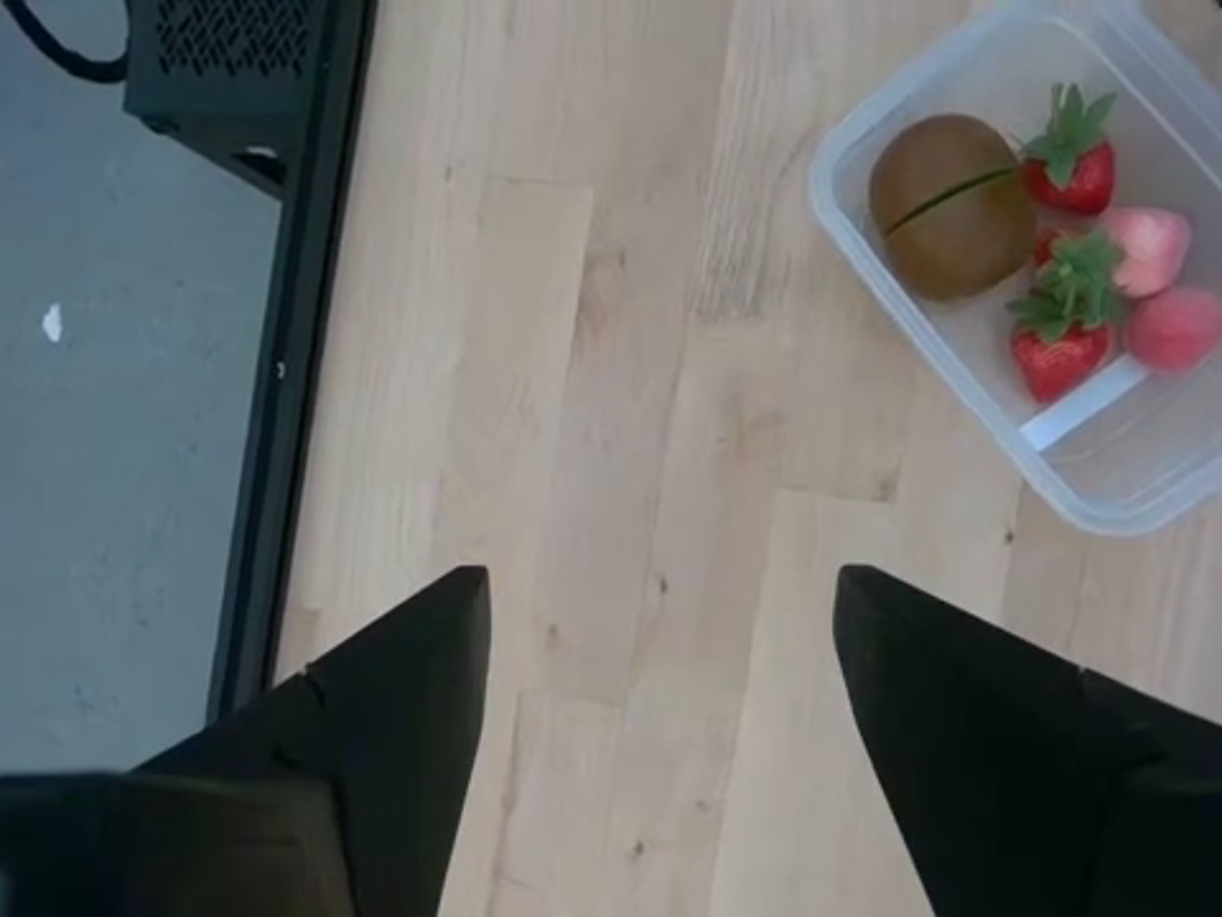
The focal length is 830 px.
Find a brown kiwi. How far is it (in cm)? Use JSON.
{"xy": [953, 207], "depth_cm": 28.4}
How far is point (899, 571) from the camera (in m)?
0.330
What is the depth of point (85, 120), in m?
1.304
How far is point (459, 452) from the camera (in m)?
0.359
